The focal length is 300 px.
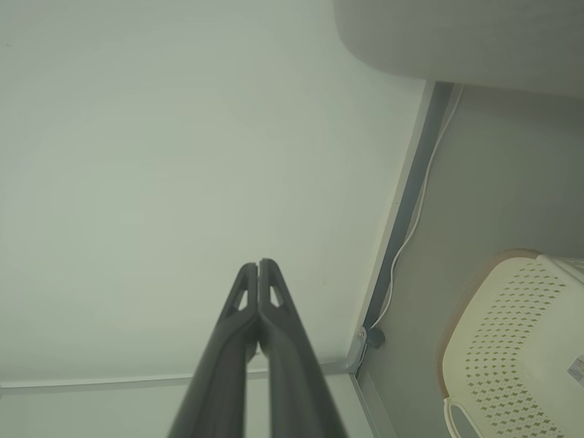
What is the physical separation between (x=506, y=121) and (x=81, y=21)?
2.660 ft

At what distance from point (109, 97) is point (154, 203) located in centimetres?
24.3

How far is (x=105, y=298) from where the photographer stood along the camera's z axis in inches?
30.63

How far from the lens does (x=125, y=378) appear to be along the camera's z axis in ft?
3.02

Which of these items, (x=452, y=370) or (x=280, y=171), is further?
(x=280, y=171)

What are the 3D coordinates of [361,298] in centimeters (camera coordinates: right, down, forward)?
(22.4, 26.3, 100.3)

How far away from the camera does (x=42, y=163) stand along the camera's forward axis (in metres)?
0.60

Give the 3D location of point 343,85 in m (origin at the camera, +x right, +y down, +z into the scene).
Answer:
(0.109, -0.295, 0.700)

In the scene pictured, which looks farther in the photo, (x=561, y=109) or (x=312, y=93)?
(x=312, y=93)

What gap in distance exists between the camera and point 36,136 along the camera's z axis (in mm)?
575

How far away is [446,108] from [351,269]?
0.48 metres

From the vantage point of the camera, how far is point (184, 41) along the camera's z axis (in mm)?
581

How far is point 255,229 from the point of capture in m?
0.80

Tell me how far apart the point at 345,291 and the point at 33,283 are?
907 mm

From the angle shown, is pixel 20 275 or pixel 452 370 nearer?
pixel 452 370

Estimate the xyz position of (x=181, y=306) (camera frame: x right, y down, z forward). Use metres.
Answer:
(-0.333, 0.260, 0.847)

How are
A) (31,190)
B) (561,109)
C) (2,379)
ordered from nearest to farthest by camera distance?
1. (561,109)
2. (31,190)
3. (2,379)

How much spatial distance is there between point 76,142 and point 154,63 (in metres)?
0.24

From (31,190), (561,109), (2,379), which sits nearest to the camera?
(561,109)

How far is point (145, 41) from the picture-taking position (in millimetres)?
563

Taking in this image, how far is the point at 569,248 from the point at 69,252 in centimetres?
102.0

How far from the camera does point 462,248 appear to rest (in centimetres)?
70.6

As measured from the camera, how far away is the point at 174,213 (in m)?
0.72
